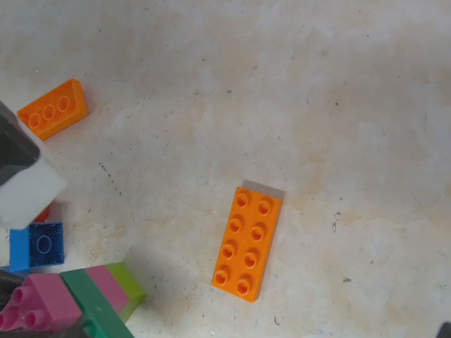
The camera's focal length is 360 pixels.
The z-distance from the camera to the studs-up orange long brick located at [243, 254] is 23.6 centimetres.
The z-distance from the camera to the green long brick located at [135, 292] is 25.5 centimetres.
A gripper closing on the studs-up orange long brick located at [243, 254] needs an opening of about 3.2 centimetres.
